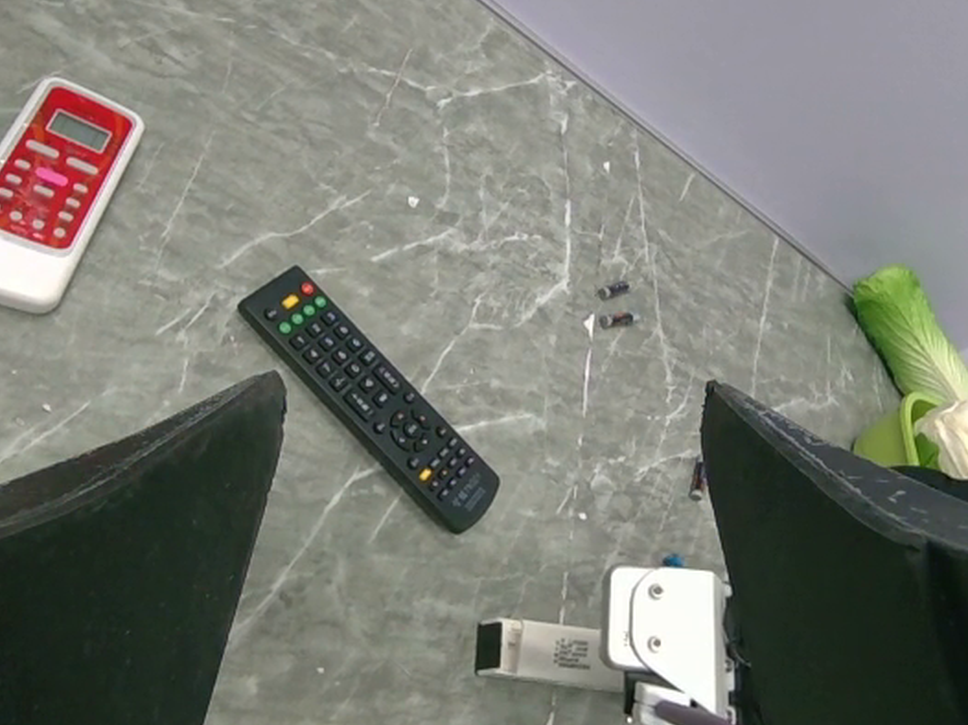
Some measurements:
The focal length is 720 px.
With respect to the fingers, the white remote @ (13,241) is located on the left.
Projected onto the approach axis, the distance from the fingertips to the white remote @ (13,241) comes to 159 mm.
